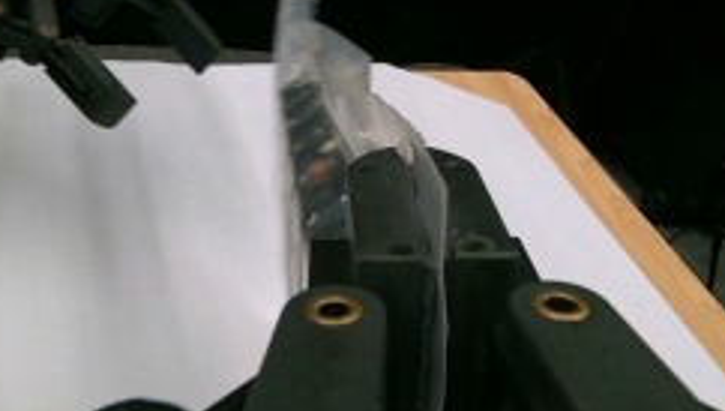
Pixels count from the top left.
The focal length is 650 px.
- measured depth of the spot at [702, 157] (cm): 157.2
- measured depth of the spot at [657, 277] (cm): 52.0
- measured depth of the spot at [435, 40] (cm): 155.3
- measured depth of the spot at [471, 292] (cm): 8.0
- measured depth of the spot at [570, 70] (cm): 158.9
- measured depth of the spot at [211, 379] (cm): 35.3
